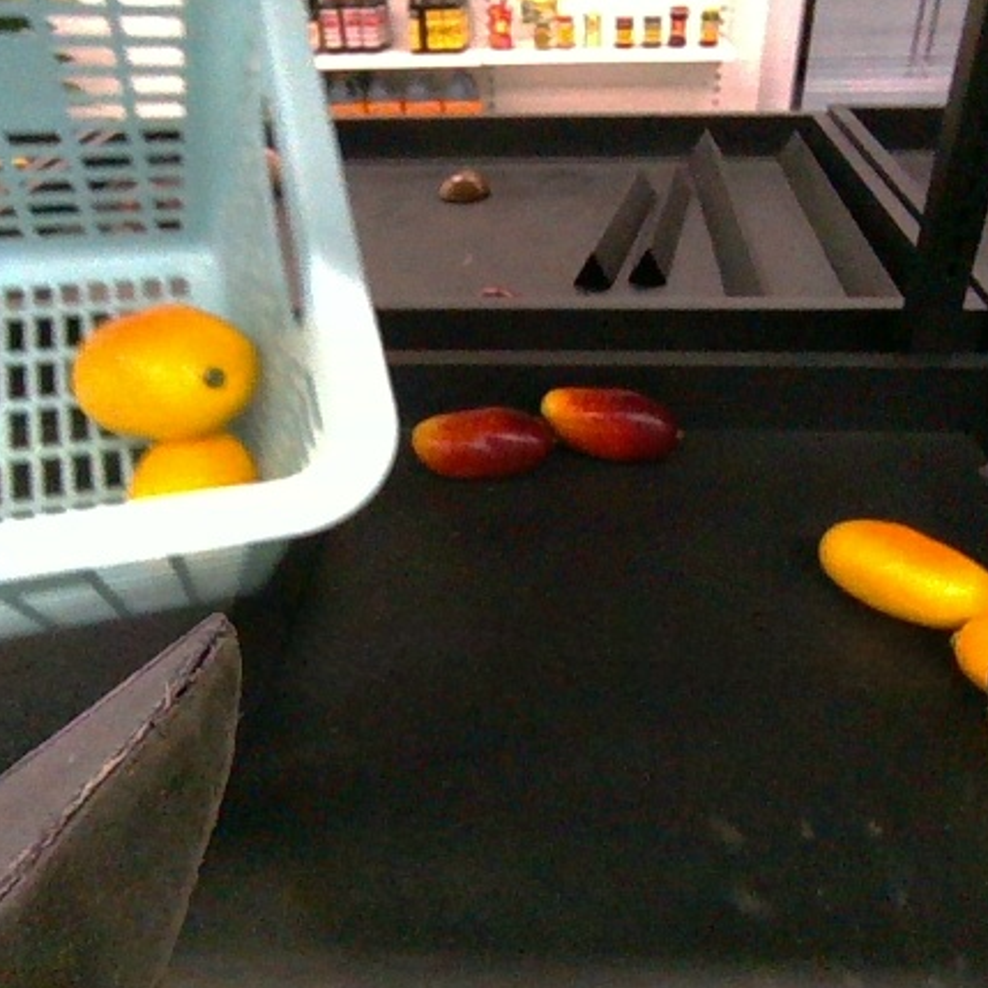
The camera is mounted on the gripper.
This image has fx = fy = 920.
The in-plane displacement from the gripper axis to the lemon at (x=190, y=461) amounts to 0.167 m to the left and 0.142 m down.
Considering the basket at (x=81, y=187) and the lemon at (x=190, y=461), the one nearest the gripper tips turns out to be the lemon.
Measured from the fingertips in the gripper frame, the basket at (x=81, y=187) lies 0.234 m to the left, 0.042 m down and 0.375 m forward.
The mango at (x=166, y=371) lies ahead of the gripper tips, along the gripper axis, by 0.293 m.
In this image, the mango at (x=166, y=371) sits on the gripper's left.
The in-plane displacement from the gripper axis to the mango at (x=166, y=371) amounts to 0.175 m to the left and 0.103 m down.
